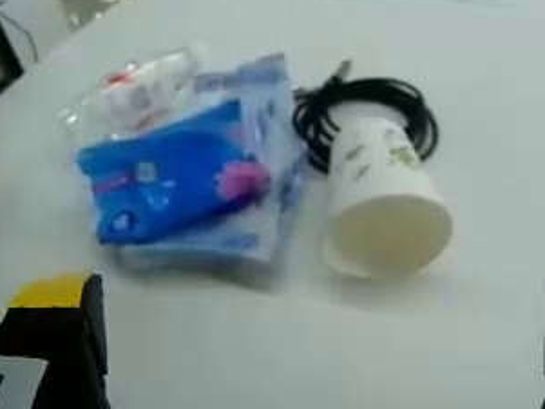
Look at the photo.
[request] Determine whether the spot at pixel x=17, y=0 or the spot at pixel x=174, y=192 is closer to the camera. Reply in plain English.
[reply] Between the spot at pixel x=17, y=0 and the spot at pixel x=174, y=192, the one that comes first in depth is the spot at pixel x=174, y=192.
[request] nearer the camera? the spot at pixel x=230, y=380 or the spot at pixel x=464, y=140
Reply in plain English.
[reply] In this photo, of the spot at pixel x=230, y=380 and the spot at pixel x=464, y=140, the one closer to the camera is the spot at pixel x=230, y=380.
[request] Estimate depth: the spot at pixel x=433, y=8. In centimeters, please. Reply in plain English.
[reply] The z-distance from the camera to the spot at pixel x=433, y=8 is 40.2 centimeters.
